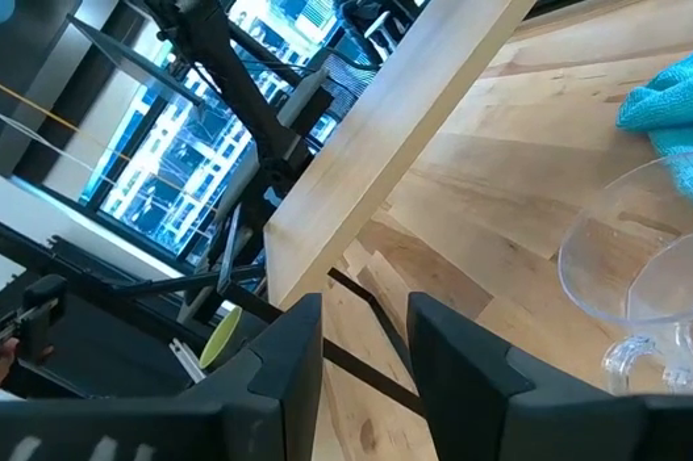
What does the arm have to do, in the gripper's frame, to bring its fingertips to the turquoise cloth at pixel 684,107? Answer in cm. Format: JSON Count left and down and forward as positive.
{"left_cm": -19.8, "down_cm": -4.0, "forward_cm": 16.4}
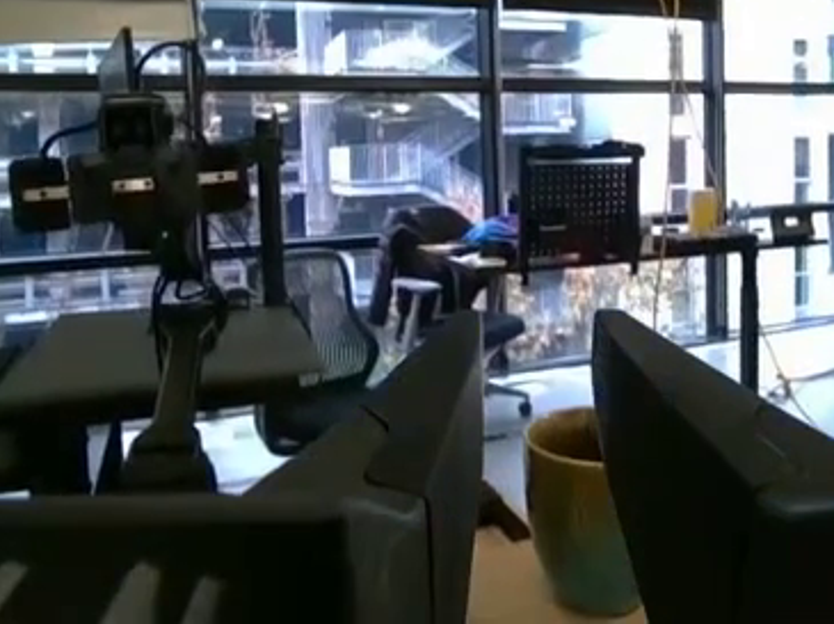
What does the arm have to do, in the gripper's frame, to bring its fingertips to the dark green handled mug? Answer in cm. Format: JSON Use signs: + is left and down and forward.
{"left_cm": -4.7, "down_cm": 27.5, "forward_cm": 27.0}
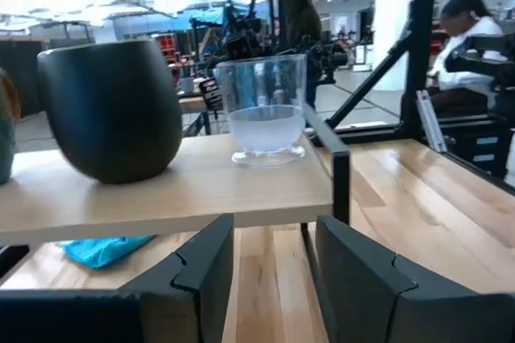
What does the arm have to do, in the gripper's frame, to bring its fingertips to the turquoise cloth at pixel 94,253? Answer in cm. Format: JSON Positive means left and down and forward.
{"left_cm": 21.8, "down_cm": 17.9, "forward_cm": 25.1}
